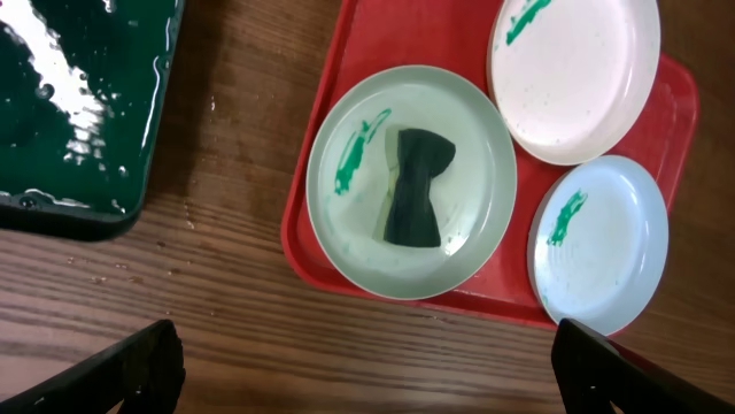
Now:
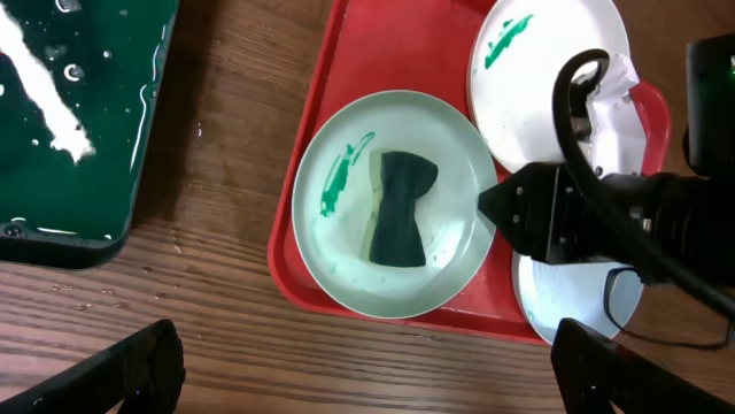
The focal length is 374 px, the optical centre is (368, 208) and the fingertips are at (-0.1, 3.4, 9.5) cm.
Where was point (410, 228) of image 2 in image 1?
[426, 208]
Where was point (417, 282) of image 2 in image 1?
[431, 263]
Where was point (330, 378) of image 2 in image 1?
[341, 358]
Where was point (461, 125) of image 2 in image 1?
[479, 104]
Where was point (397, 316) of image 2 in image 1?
[410, 297]
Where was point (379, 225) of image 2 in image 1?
[395, 205]
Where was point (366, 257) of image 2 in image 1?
[381, 236]
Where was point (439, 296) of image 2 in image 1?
[452, 278]
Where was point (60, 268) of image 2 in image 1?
[74, 241]
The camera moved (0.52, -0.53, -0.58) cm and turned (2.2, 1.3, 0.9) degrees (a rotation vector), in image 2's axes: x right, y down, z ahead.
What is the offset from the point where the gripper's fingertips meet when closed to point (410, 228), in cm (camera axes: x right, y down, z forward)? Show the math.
Match in image 1: (426, 208)
Lens distortion: small
Corrected for the turn = (426, 208) rotated by (-2.2, -1.3, -0.9) degrees = (417, 222)
Disparity in x = 417 - 410 = 7 px, too small to triangulate
Depth by eye: about 29.7 cm
Right of the camera = (x - centre x) * depth / focal length = (410 - 368) * 29.7 / 374 = 3.3 cm
Down from the camera = (y - centre y) * depth / focal length = (228 - 208) * 29.7 / 374 = 1.6 cm
Offset = (right, down, depth) - fingertips = (3.3, 1.6, 29.7) - (-0.1, 3.4, 9.5) = (3.4, -1.8, 20.2) cm
Would the fingertips close on that exact spot? no
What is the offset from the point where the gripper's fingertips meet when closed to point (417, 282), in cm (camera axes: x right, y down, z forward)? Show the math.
Match in image 1: (431, 263)
Lens distortion: small
Corrected for the turn = (431, 263) rotated by (-2.2, -1.3, -0.9) degrees = (424, 277)
Disparity in x = 424 - 417 = 7 px, too small to triangulate
Depth by eye: about 33.1 cm
Right of the camera = (x - centre x) * depth / focal length = (417 - 368) * 33.1 / 374 = 4.3 cm
Down from the camera = (y - centre y) * depth / focal length = (282 - 208) * 33.1 / 374 = 6.5 cm
Offset = (right, down, depth) - fingertips = (4.3, 6.5, 33.1) - (-0.1, 3.4, 9.5) = (4.4, 3.1, 23.6) cm
Would the fingertips close on that exact spot? no
